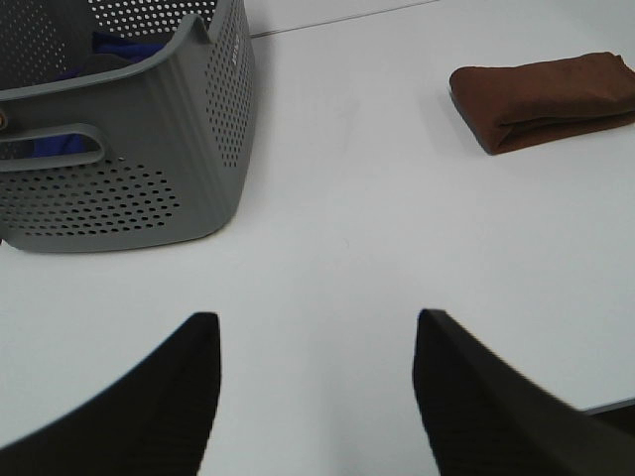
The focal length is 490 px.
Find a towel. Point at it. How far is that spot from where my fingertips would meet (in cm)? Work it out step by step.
Where the fingertips would meet: at (315, 344), depth ≈ 12.1 cm
Towel: at (546, 98), depth ≈ 47.3 cm
Ahead = object depth - fingertip depth = 47.3 - 12.1 = 35.2 cm
Right of the fingertips ≈ 22.1 cm
Down from the fingertips ≈ -14.4 cm
Straight-line distance = sqrt(ahead^2 + right^2 + down^2) = sqrt(35.2^2 + 22.1^2 + (-14.4)^2) = 44.0 cm
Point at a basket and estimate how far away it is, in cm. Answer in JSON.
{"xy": [129, 169], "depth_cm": 38.4}
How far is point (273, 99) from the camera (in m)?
0.601
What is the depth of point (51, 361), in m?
0.407
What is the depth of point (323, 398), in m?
0.361
